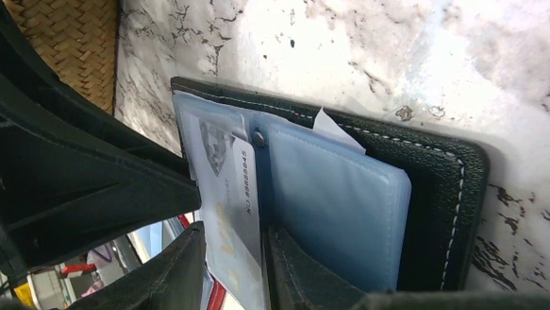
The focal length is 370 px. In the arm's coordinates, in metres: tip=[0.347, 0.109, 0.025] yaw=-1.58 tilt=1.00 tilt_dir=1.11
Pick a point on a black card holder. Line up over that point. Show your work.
Black card holder: at (446, 169)
Spot straight below the gripper: (243, 228)
Error right in the image ~ 0.071 m
Error up in the image ~ 0.053 m
Image right, in the arm's axes = (cos(yaw), sin(yaw)) = (cos(-1.58), sin(-1.58)) = (-0.009, -1.000)
Image up, in the arm's axes = (-sin(yaw), cos(yaw)) = (1.000, -0.009)
Move = error right * image right + error up * image up = 0.071 * (-0.009, -1.000) + 0.053 * (1.000, -0.009) = (0.052, -0.071) m
Target = tip + move = (0.347, 0.109) + (0.052, -0.071) = (0.399, 0.038) m
Length of the move = sqrt(0.052**2 + (-0.071)**2) = 0.088 m
Lined up before moving (within 0.02 m)? 0.088 >= 0.02, so no
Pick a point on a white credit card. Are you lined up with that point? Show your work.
White credit card: at (222, 158)
Spot straight below the gripper: (243, 228)
Error right in the image ~ -0.013 m
Error up in the image ~ 0.027 m
Image right, in the arm's axes = (cos(yaw), sin(yaw)) = (cos(-1.58), sin(-1.58)) = (-0.009, -1.000)
Image up, in the arm's axes = (-sin(yaw), cos(yaw)) = (1.000, -0.009)
Move = error right * image right + error up * image up = -0.013 * (-0.009, -1.000) + 0.027 * (1.000, -0.009) = (0.027, 0.013) m
Target = tip + move = (0.347, 0.109) + (0.027, 0.013) = (0.374, 0.122) m
Length of the move = sqrt(0.027**2 + 0.013**2) = 0.030 m
Lined up (within 0.02 m)? 0.030 >= 0.02, so no
